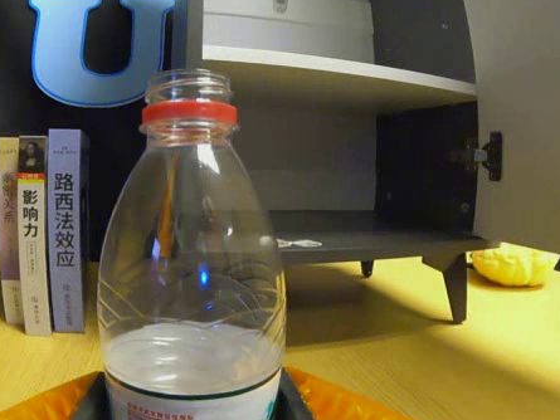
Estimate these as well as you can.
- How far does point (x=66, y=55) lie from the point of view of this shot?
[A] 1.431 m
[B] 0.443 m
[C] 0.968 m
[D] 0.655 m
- D
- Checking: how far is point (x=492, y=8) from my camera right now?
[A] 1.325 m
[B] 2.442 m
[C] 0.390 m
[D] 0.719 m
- C
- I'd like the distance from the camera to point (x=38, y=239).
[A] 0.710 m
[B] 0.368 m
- B
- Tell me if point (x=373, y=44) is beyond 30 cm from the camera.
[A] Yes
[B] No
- A
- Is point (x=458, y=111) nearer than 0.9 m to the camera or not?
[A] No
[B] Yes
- B
